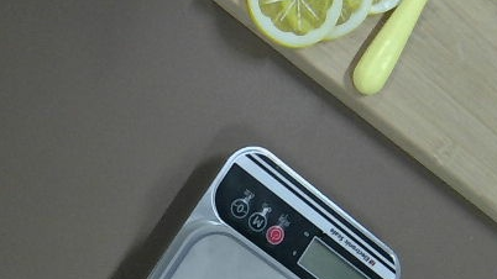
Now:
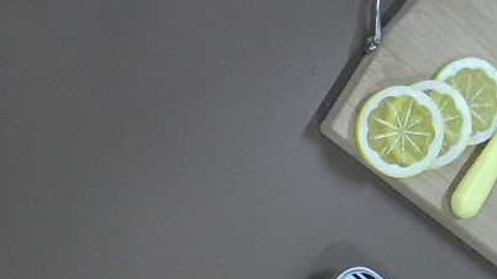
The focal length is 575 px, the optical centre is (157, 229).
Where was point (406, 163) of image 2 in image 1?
[302, 31]
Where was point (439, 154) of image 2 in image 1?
[338, 22]
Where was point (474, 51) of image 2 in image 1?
out of view
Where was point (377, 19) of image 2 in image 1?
out of view
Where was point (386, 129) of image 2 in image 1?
out of view
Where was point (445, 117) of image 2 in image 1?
out of view
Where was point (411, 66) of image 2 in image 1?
out of view
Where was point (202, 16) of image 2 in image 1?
out of view
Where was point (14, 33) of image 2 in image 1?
out of view
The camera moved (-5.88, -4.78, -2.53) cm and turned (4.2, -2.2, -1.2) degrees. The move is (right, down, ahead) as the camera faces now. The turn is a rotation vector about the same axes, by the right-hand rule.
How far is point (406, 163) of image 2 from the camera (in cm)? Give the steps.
Same point in image 1: (302, 31)
Lens distortion: small
Without the rotation = (302, 31) rotated by (-4.2, 2.2, 1.2) degrees = (326, 79)
Shift in y = 79 - 163 = -84 px
Pixels from centre = 79 - 229 = -150 px
Depth = (focal length * move down - pixels from centre * move ahead) / shift = (575 * (-4.78) - (-150) * (-2.53)) / (-84) = (-2748.5 - 379.5) / (-84) = -3128 / (-84) = 37.2 cm
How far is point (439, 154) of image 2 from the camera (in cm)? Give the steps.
Same point in image 1: (338, 22)
Lens distortion: small
Without the rotation = (338, 22) rotated by (-4.2, 2.2, 1.2) degrees = (362, 70)
Shift in y = 70 - 154 = -84 px
Pixels from centre = 70 - 229 = -159 px
Depth = (focal length * move down - pixels from centre * move ahead) / shift = (575 * (-4.78) - (-159) * (-2.53)) / (-84) = (-2748.5 - 402.27) / (-84) = -3150.77 / (-84) = 37.5 cm
